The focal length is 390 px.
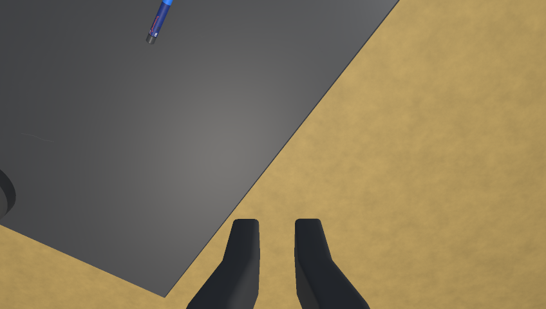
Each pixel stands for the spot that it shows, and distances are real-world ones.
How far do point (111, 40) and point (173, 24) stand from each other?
0.066 metres

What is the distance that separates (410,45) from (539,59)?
0.376 metres

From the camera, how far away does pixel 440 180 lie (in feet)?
4.347

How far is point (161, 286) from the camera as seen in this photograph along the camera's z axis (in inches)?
21.89

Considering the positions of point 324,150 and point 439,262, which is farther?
point 439,262

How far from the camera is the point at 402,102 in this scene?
118.9 centimetres

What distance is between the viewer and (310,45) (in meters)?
0.383

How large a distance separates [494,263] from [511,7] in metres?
0.960

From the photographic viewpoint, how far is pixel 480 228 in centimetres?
142.3

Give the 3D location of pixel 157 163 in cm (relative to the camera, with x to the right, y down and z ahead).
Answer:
(-13.5, 1.1, 45.5)

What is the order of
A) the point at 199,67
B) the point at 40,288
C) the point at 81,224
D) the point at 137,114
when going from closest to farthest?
the point at 199,67, the point at 137,114, the point at 81,224, the point at 40,288

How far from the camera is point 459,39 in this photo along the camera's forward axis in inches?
43.04

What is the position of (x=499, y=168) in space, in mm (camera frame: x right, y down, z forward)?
(755, 48, 1297)

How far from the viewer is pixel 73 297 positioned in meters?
1.659

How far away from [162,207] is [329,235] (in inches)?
41.66

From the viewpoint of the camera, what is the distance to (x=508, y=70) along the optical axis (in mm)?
1133

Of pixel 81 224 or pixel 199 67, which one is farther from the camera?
pixel 81 224
